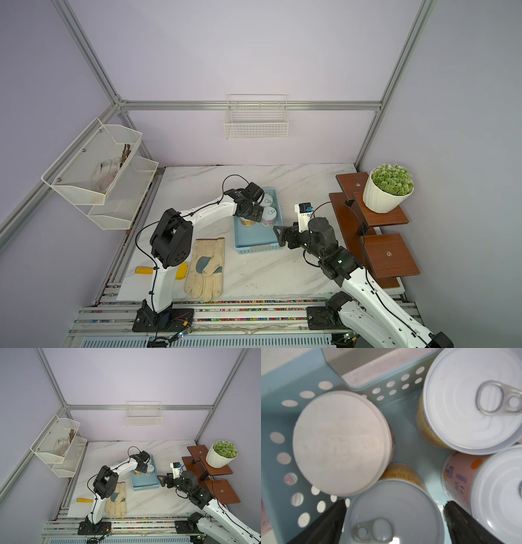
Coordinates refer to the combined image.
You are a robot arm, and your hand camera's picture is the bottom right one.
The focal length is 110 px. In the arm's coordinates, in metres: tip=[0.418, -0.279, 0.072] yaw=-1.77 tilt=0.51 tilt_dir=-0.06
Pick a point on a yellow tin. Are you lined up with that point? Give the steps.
Yellow tin: at (393, 517)
Where the gripper would land: (396, 506)
Error right in the image ≈ -0.002 m
Error up in the image ≈ -0.002 m
Image right, in the arm's axes = (cos(yaw), sin(yaw)) = (cos(-1.77), sin(-1.77)) = (-0.198, -0.980)
Image up, in the arm's axes = (-sin(yaw), cos(yaw)) = (0.980, -0.198)
Move = error right * image right + error up * image up = -0.002 * (-0.198, -0.980) + (-0.002) * (0.980, -0.198) = (-0.002, 0.002) m
Target = tip + move = (0.418, -0.279) + (-0.002, 0.002) = (0.416, -0.277) m
Length of the move = sqrt((-0.002)^2 + 0.002^2) = 0.003 m
Lined up (within 0.02 m)? 0.003 < 0.02, so yes
